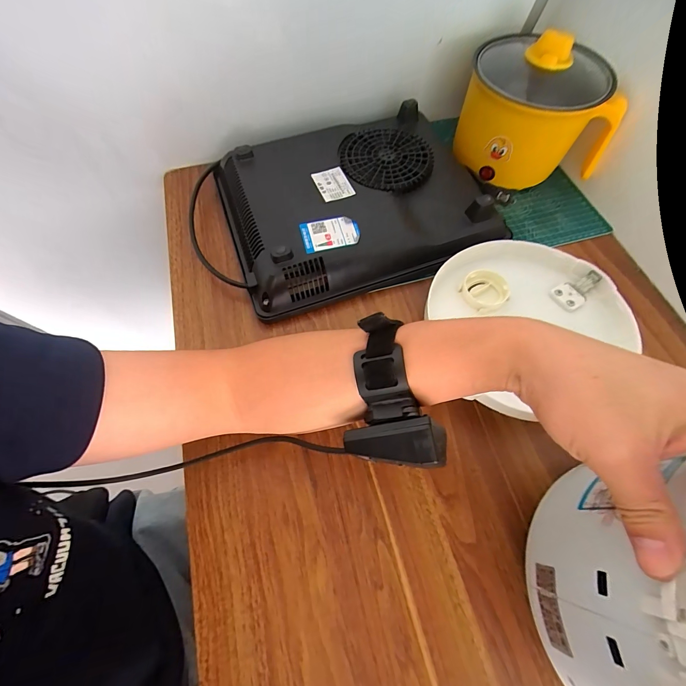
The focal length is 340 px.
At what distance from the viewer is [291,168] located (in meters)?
0.497

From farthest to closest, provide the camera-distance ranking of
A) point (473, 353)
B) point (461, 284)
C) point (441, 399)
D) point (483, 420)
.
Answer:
point (461, 284) > point (483, 420) > point (441, 399) > point (473, 353)

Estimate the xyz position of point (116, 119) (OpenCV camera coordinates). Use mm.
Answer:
(-281, -277, 409)

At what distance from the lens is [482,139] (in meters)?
0.455

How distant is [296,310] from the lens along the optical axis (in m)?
0.398

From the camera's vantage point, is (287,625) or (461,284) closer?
(287,625)

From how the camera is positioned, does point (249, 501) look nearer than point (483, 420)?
Yes

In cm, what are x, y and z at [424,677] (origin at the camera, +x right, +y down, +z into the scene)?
(6.4, 26.2, 26.8)

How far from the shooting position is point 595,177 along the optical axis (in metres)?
0.530

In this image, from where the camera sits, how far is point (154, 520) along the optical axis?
37.9 centimetres

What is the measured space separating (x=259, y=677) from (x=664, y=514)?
11.80 inches

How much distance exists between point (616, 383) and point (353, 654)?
28.4 cm

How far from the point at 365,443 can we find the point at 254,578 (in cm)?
16.6

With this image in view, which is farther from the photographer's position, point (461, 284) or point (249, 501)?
point (461, 284)

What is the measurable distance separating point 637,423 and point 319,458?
9.89 inches

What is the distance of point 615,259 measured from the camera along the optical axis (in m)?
0.464

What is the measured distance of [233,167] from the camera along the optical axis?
46.3cm

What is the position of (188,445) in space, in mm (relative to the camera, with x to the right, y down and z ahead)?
(-152, 101, 332)

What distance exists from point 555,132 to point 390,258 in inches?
10.33

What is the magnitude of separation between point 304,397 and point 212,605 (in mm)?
197

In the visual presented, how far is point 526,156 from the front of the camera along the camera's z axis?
45.1 centimetres

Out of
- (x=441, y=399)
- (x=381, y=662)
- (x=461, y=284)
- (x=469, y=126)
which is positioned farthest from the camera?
(x=469, y=126)

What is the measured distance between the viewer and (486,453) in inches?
13.66
